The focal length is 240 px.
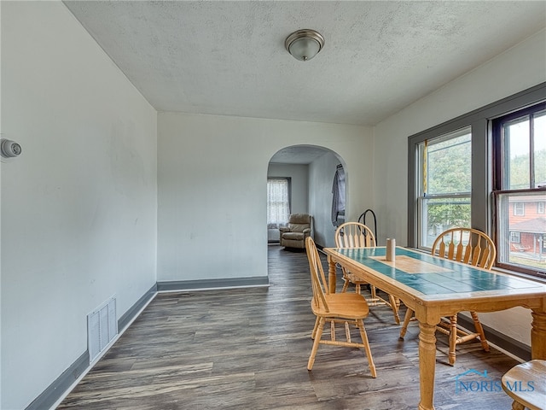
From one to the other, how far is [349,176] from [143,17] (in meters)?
3.25

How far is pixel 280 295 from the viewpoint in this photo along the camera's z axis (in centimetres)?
329

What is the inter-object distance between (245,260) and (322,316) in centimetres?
206

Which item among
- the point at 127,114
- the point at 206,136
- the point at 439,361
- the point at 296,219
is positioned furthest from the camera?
the point at 296,219

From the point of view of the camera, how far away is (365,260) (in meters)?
2.00

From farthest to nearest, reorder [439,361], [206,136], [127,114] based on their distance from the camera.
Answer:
[206,136] > [127,114] > [439,361]

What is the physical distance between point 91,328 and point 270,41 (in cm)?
260

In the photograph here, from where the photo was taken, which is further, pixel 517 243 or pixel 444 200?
pixel 444 200

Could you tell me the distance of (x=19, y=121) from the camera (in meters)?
1.25

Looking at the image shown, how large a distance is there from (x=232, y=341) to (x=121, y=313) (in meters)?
1.13

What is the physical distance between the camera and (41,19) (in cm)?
138

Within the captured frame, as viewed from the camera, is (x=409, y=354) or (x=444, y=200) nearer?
(x=409, y=354)

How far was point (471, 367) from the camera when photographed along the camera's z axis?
5.93ft

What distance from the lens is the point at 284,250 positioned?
666cm

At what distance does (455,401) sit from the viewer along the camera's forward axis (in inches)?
59.9

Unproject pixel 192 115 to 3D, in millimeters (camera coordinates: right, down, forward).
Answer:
(-1158, -1280, 3504)

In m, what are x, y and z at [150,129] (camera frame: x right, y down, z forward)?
(-1.61, -0.99, 3.21)

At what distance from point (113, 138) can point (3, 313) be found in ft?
4.98

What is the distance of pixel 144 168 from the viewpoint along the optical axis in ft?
9.73

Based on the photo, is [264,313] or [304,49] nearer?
[304,49]

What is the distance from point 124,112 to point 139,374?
2.31 m

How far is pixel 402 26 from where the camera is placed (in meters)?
1.77

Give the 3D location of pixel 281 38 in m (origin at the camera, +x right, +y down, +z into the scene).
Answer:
(0.06, -1.29, 1.89)
